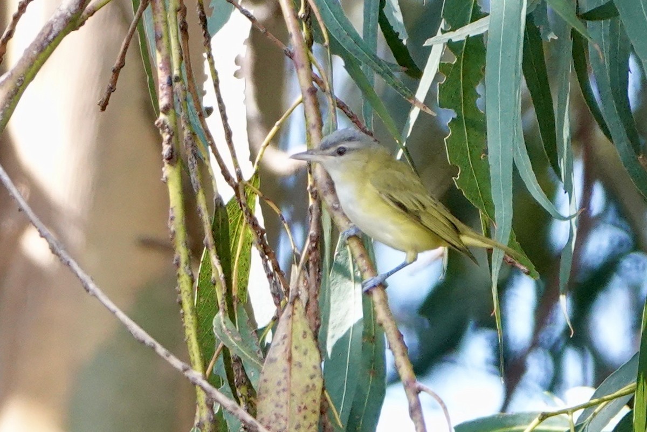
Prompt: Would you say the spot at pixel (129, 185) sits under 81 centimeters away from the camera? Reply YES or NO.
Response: YES.

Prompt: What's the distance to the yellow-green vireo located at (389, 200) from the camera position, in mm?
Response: Approx. 564 millimeters.

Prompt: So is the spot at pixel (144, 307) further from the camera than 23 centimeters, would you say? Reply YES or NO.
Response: YES.

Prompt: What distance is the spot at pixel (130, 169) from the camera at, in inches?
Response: Approx. 22.3 inches.

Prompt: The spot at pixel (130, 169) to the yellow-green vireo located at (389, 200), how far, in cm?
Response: Approx. 12.9 centimeters.

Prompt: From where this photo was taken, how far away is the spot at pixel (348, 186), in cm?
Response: Approx. 57.2 centimeters.

